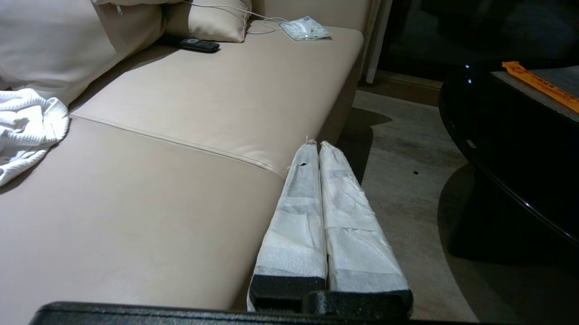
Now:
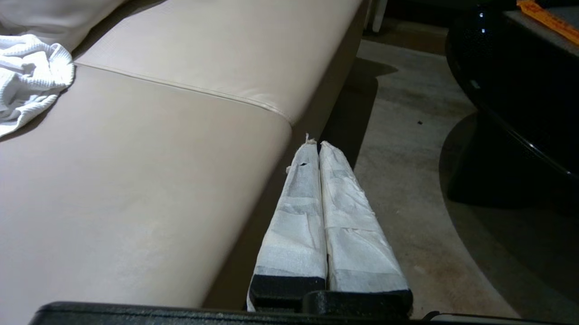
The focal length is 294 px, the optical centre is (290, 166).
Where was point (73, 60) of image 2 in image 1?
[69, 113]
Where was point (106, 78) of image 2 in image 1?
[100, 132]
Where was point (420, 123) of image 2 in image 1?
[415, 172]
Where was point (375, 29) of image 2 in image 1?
[369, 80]
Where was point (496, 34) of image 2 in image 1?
[485, 92]
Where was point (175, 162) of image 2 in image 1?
[162, 226]
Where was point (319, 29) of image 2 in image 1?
[315, 85]
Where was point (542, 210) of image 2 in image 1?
[548, 267]
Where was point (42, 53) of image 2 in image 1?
[38, 107]
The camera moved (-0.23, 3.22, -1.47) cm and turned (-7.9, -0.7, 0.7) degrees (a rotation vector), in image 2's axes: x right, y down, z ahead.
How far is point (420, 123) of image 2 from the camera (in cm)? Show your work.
In image 1: (415, 172)
Lens distortion: small
Without the rotation = (415, 172) rotated by (7.9, 0.7, -0.7) degrees = (420, 130)
Disparity in y = 130 − 123 = 7 px, too small to triangulate
Estimated depth ≈ 113.1 cm
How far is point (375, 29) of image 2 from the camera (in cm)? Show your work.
In image 1: (369, 80)
Lens distortion: small
Without the rotation = (369, 80) rotated by (7.9, 0.7, -0.7) degrees = (376, 32)
Disparity in y = 32 − 29 = 3 px, too small to triangulate
Estimated depth ≈ 164.6 cm
